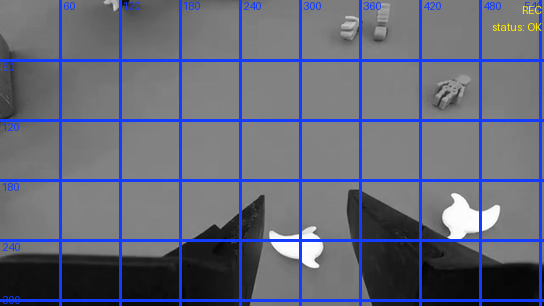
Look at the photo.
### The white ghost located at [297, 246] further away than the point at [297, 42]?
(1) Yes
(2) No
(2) No

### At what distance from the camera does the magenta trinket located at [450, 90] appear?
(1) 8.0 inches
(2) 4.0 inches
(1) 8.0 inches

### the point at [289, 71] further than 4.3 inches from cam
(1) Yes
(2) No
(1) Yes

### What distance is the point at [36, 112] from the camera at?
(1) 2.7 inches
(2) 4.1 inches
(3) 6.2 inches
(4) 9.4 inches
(4) 9.4 inches

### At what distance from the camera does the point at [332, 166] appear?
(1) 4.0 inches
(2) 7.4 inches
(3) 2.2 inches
(2) 7.4 inches

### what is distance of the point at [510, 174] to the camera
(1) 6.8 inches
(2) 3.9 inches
(1) 6.8 inches

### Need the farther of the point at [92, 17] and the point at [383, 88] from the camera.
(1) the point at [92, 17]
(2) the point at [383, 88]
(1) the point at [92, 17]

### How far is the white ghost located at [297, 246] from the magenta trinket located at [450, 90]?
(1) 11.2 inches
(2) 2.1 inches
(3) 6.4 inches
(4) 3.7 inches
(3) 6.4 inches

